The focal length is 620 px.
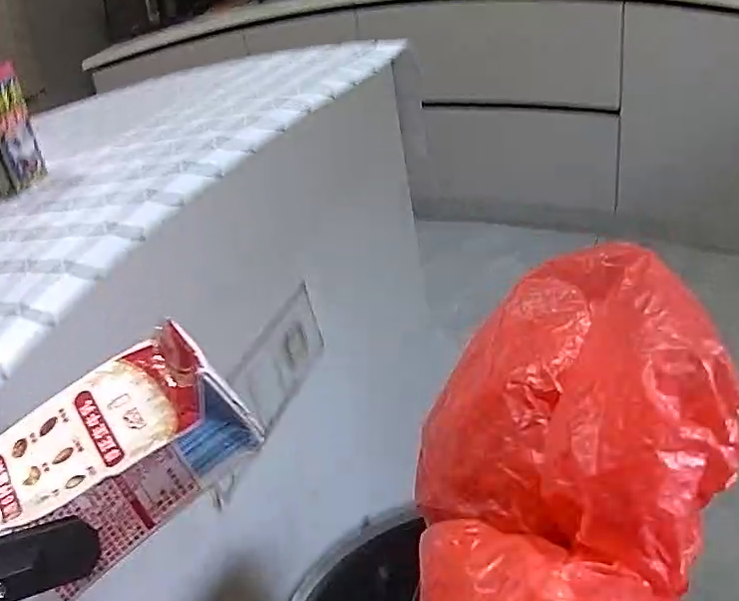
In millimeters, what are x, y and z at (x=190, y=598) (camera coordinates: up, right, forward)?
(-213, -148, 417)

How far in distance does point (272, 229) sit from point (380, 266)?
219mm

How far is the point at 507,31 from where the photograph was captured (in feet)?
5.160

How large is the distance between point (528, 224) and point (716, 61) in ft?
2.612

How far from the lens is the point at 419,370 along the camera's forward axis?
806 mm

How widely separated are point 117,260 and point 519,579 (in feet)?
0.992

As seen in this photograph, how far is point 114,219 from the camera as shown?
0.366 metres

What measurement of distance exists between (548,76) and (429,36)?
14.22 inches

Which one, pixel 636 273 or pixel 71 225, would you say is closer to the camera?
pixel 636 273

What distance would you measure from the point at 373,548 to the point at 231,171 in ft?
0.853

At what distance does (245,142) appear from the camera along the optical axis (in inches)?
16.77

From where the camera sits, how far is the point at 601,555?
7.8cm

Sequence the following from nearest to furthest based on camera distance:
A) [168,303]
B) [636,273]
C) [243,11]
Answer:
1. [636,273]
2. [168,303]
3. [243,11]

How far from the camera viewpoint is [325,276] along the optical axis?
568 millimetres

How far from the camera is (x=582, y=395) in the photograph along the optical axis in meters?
0.088

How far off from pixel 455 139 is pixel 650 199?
0.617 metres

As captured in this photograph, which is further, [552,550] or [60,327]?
[60,327]

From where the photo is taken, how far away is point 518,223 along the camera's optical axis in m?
1.930

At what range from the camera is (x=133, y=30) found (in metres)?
2.296

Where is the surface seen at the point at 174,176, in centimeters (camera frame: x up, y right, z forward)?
(8.7, -13.6, 40.1)

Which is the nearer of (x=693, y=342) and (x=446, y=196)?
(x=693, y=342)

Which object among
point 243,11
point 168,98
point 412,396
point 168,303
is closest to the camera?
point 168,303

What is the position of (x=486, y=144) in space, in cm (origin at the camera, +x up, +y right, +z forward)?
(48.1, 33.1, 181.4)
